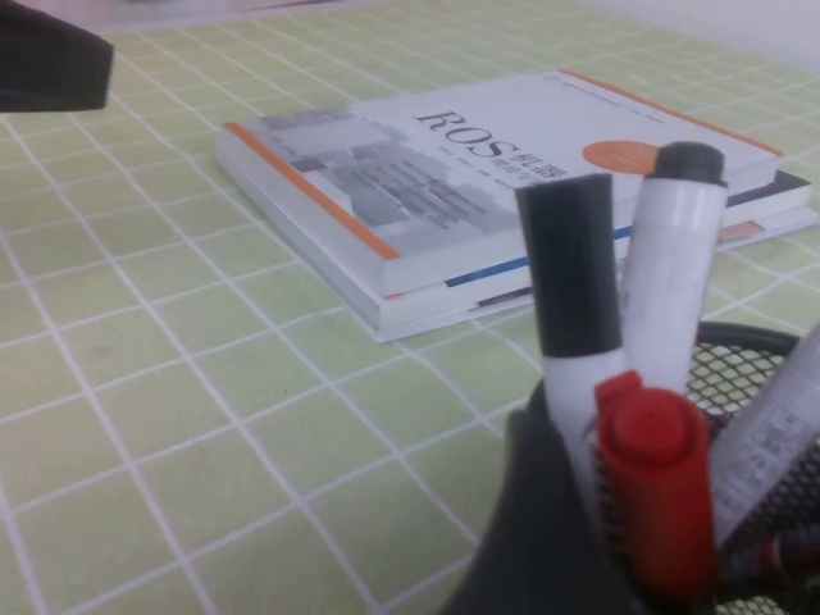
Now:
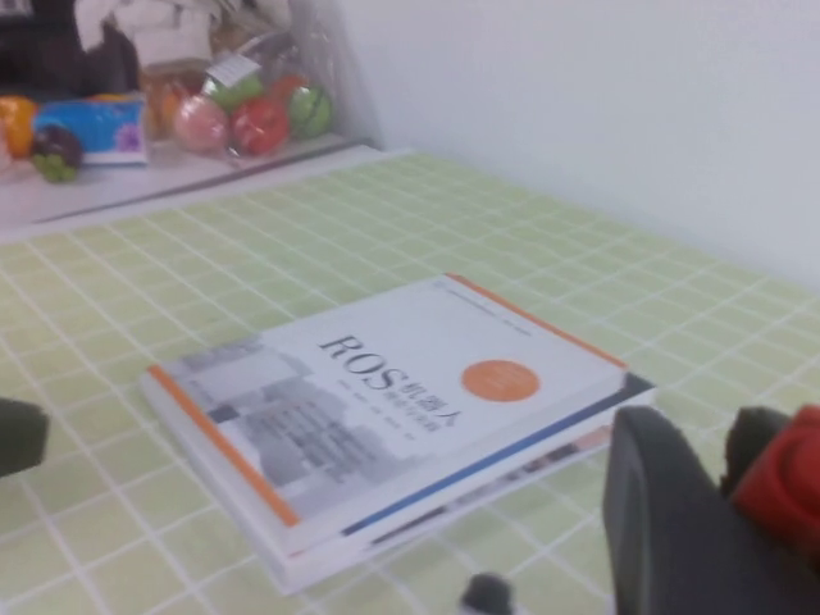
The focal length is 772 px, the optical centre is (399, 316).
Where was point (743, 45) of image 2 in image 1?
out of view
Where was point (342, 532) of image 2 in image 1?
[447, 282]
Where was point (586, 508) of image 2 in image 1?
[728, 293]
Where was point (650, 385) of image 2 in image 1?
[804, 181]
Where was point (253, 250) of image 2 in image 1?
[335, 57]
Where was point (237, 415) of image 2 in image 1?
[324, 167]
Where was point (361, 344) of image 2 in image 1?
[464, 119]
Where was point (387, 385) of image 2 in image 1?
[495, 153]
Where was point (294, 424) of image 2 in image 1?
[389, 178]
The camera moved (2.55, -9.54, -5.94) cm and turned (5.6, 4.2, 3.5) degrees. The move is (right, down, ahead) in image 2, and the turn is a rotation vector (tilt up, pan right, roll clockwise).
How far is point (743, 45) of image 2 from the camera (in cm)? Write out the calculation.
Match in image 1: out of view, so can't triangulate
Depth by eye ≈ 71.7 cm
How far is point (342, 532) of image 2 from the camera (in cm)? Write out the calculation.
Match in image 1: (447, 282)
Lens distortion: small
With the camera's turn undone = (447, 282) rotated by (-5.6, -4.2, -3.5) degrees = (390, 356)
Parallax in y = 356 - 532 = -176 px
Pixels from centre = 356 - 316 = 40 px
Depth = (focal length · move down - pixels from centre · move ahead) / parallax = (772 · (-9.54) - 40 · (-5.94)) / (-176) = (-7364.88 - (-237.6)) / (-176) = -7127.28 / (-176) = 40.5 cm
